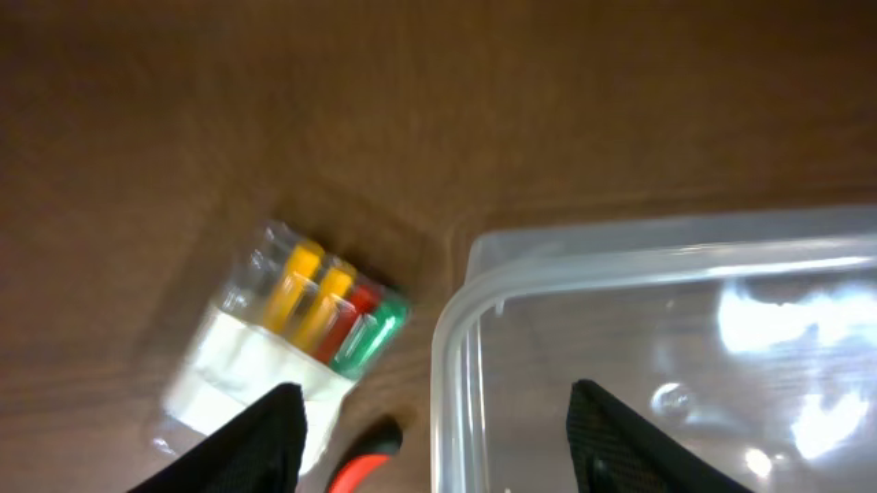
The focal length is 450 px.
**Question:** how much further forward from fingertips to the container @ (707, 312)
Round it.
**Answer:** 9 cm along the approach axis.

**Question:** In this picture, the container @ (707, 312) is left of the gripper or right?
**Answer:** Right!

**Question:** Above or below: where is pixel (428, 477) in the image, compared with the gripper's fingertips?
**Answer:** In the image, pixel (428, 477) is below the gripper's fingertips.

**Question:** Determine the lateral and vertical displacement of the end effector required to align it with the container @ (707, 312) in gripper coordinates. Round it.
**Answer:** You'd move 11 cm right and 4 cm down.

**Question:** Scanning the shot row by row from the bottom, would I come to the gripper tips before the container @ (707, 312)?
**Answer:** Yes.

